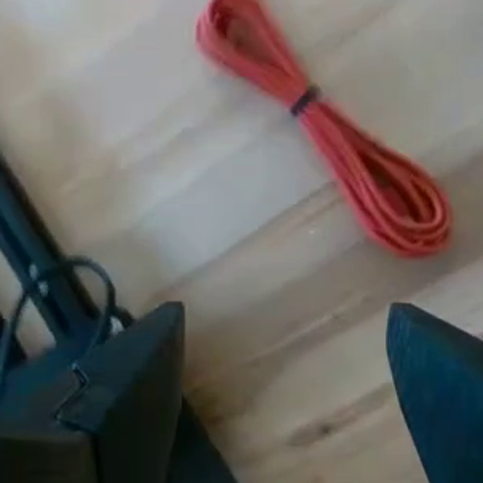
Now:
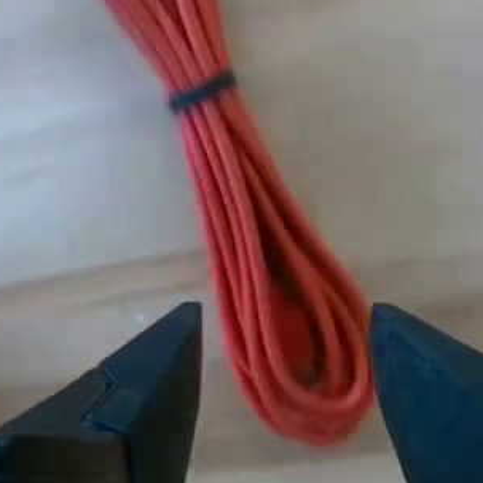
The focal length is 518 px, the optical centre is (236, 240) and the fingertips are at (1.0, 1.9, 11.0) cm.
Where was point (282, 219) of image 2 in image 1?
[371, 143]
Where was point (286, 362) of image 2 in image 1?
[396, 213]
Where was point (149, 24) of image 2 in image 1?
[265, 79]
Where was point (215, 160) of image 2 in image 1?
[325, 132]
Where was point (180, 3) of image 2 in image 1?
[279, 59]
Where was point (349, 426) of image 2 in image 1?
[443, 235]
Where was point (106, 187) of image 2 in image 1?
[273, 168]
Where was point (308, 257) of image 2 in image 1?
[391, 157]
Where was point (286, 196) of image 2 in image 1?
[370, 136]
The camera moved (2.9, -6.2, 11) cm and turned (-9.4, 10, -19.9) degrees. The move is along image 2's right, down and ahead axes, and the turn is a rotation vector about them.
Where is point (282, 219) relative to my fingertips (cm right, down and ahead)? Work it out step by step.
In image 1: (371, 143)
Lens distortion: small
With the camera's turn undone = (371, 143) rotated by (9.4, -10, 19.9) degrees = (322, 96)
Parallax in y = 96 - 219 = -123 px
Pixels from centre = 96 - 240 = -144 px
Depth = (focal length * move down - pixels from centre * move ahead) / parallax = (518 * (-6.2) - (-144) * 11) / (-123) = (-3211.6 - (-1584)) / (-123) = -1627.6 / (-123) = 13.2 cm
Right of the camera = (x - centre x) * depth / focal length = (282 - 236) * 13.2 / 518 = 1.2 cm
Down from the camera = (y - centre y) * depth / focal length = (219 - 240) * 13.2 / 518 = -0.5 cm
From the fingertips = (right, down, depth) - fingertips = (1.2, -0.5, 13.2) - (1.0, 1.9, 11.0) = (0.2, -2.4, 2.2) cm
Between the fingers? no
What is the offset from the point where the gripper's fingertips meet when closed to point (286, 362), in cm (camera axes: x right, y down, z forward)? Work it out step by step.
In image 1: (396, 213)
Lens distortion: small
With the camera's turn undone = (396, 213) rotated by (9.4, -10, 19.9) degrees = (318, 170)
Parallax in y = 170 - 362 = -192 px
Pixels from centre = 170 - 240 = -70 px
Depth = (focal length * move down - pixels from centre * move ahead) / parallax = (518 * (-6.2) - (-70) * 11) / (-192) = (-3211.6 - (-770)) / (-192) = -2441.6 / (-192) = 12.7 cm
Right of the camera = (x - centre x) * depth / focal length = (286 - 236) * 12.7 / 518 = 1.2 cm
Down from the camera = (y - centre y) * depth / focal length = (362 - 240) * 12.7 / 518 = 3.0 cm
From the fingertips = (right, down, depth) - fingertips = (1.2, 3.0, 12.7) - (1.0, 1.9, 11.0) = (0.2, 1.1, 1.7) cm
Between the fingers? maybe
